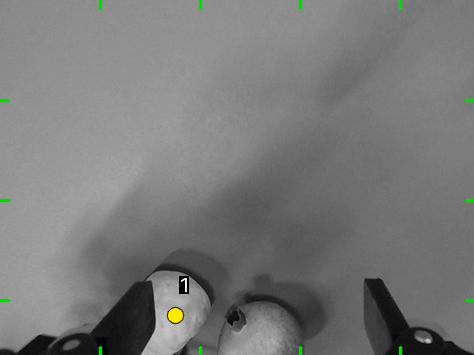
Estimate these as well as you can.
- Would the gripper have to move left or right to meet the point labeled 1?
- Left
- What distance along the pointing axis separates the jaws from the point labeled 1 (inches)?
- Roughly 4.6 inches
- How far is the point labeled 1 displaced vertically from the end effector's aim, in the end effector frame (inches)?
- Down by 3.3 inches
